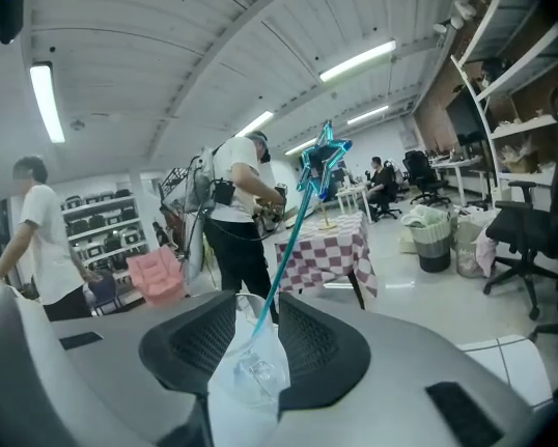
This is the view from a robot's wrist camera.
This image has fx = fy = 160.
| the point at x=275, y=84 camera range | 214.0 centimetres |
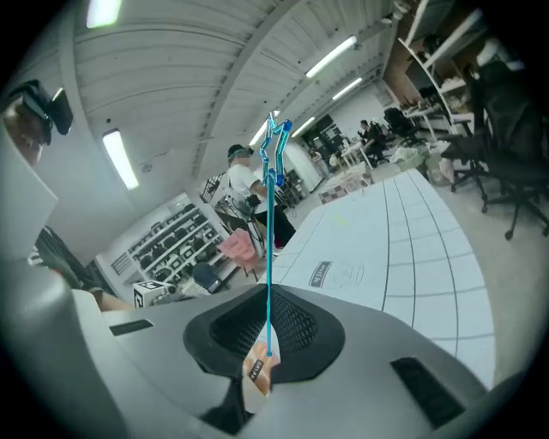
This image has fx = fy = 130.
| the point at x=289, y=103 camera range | 278.9 centimetres |
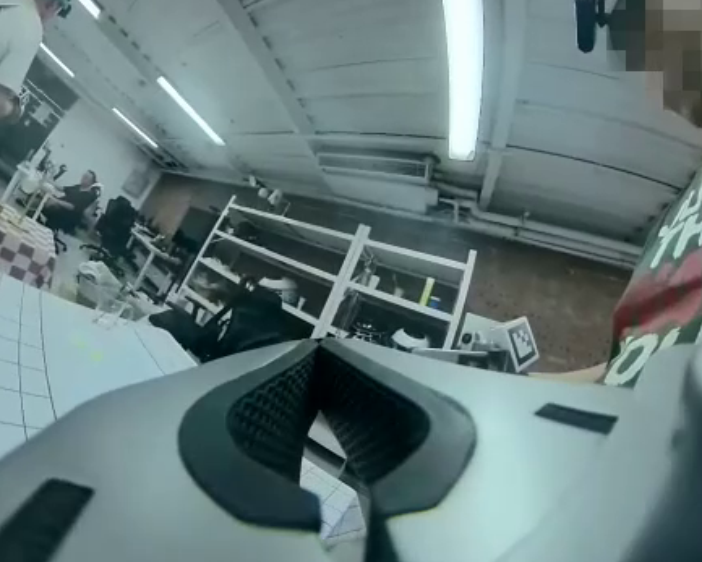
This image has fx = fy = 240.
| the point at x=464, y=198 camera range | 239.5 centimetres |
